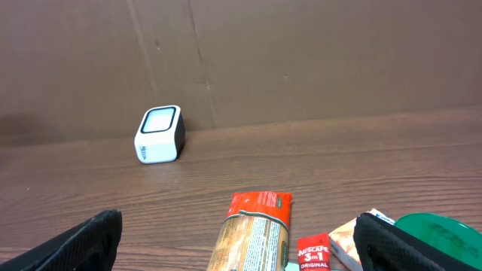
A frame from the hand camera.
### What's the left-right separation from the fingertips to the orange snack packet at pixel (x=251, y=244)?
right by 1.3 cm

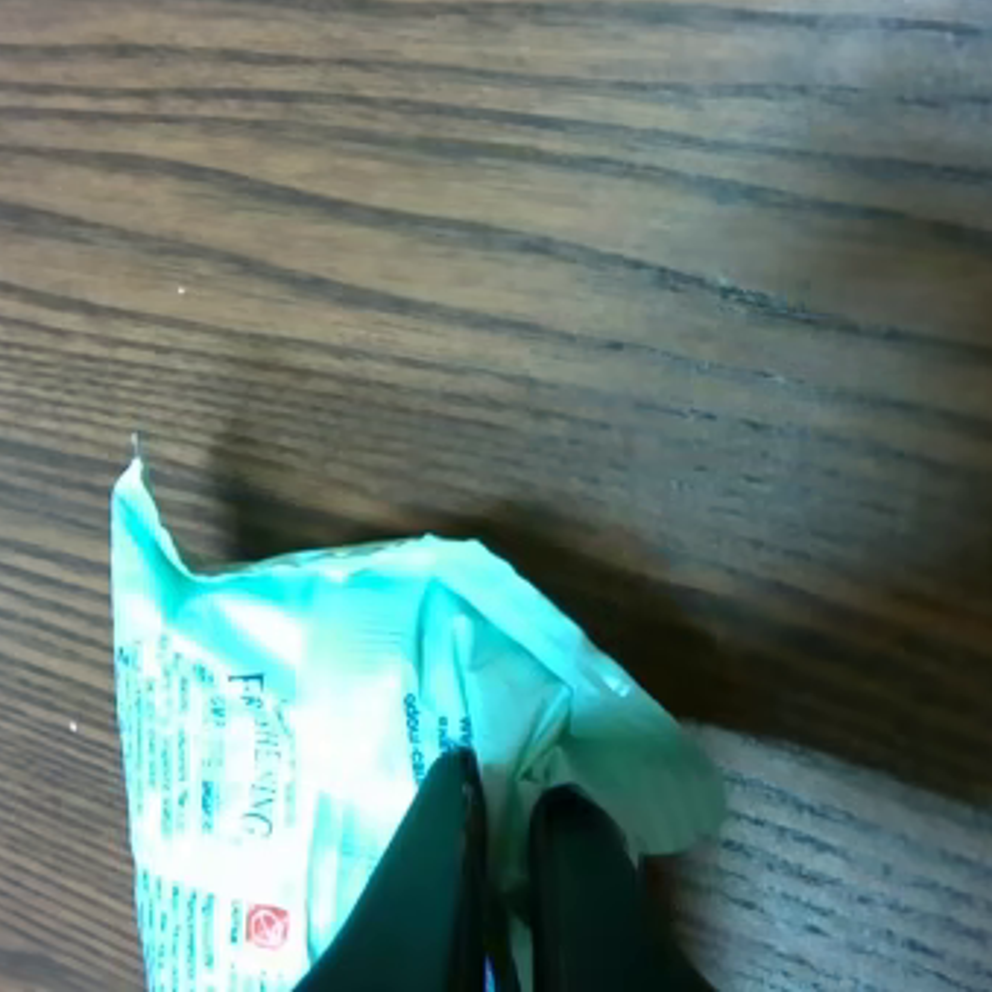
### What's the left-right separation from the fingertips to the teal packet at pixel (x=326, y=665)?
left by 2.3 cm

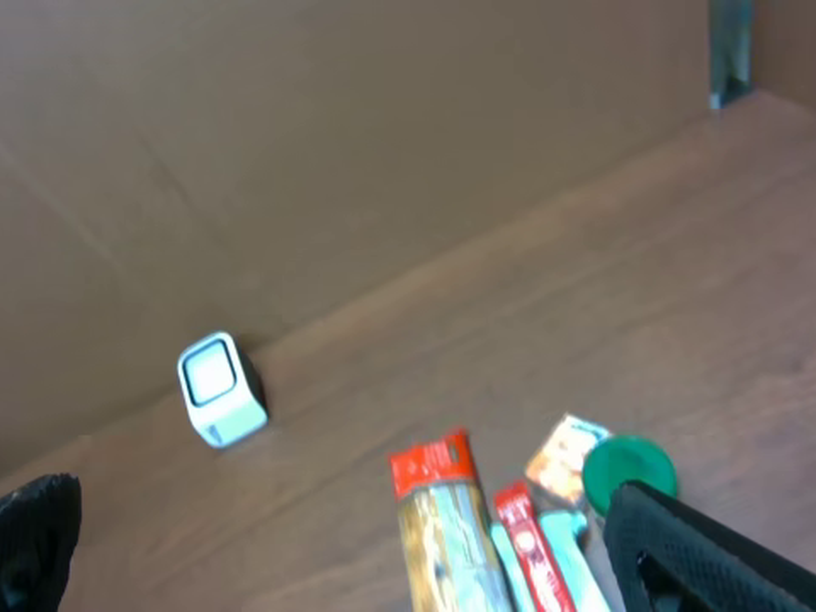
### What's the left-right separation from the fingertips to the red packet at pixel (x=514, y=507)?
right by 14.5 cm

